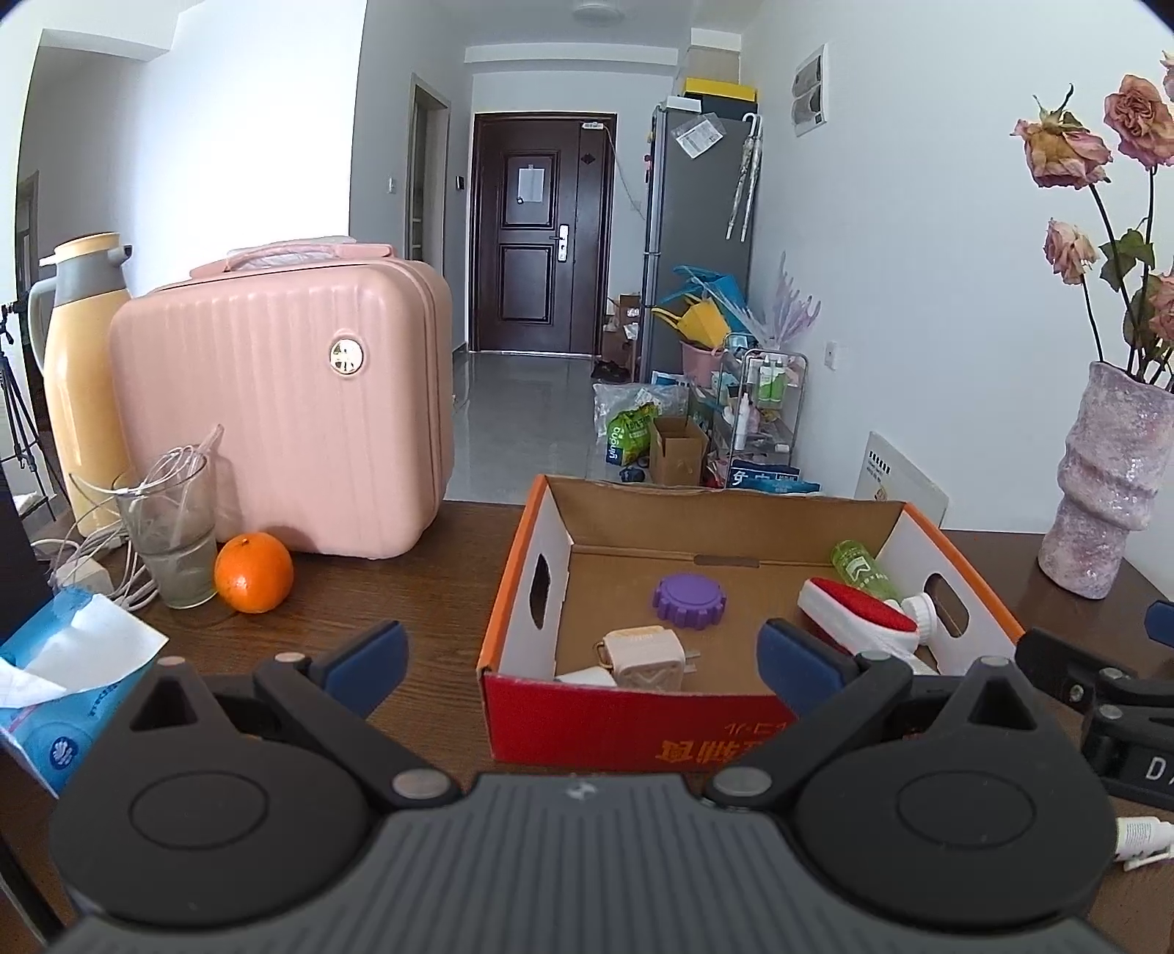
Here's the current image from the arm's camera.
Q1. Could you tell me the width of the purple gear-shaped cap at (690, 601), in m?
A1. 0.053 m.

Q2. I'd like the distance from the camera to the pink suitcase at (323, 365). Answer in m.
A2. 0.346 m.

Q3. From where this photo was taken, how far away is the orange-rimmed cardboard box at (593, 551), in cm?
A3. 46.3 cm.

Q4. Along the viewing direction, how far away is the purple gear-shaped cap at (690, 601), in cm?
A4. 38.1 cm.

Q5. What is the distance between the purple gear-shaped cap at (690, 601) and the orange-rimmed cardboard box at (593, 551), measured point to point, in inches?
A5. 4.3 in.

